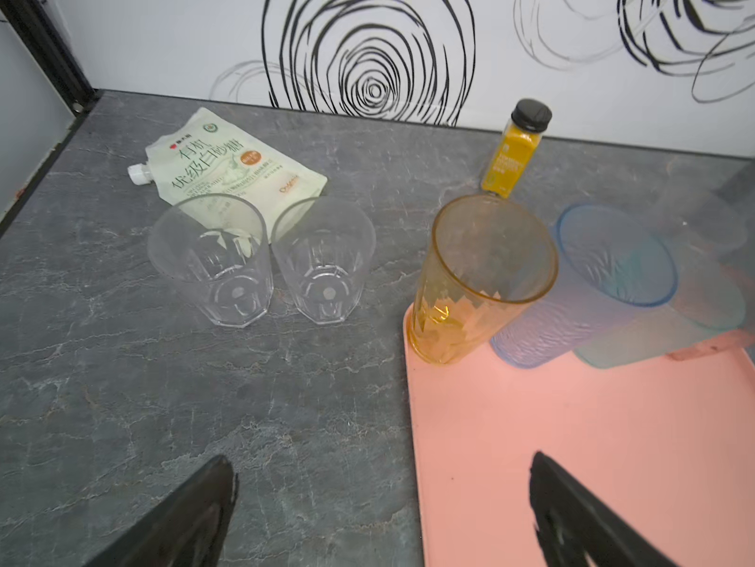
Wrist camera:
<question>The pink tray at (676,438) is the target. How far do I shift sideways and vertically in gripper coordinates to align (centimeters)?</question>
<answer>28 cm right, 17 cm down</answer>
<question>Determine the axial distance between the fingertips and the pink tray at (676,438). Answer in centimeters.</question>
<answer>15 cm</answer>
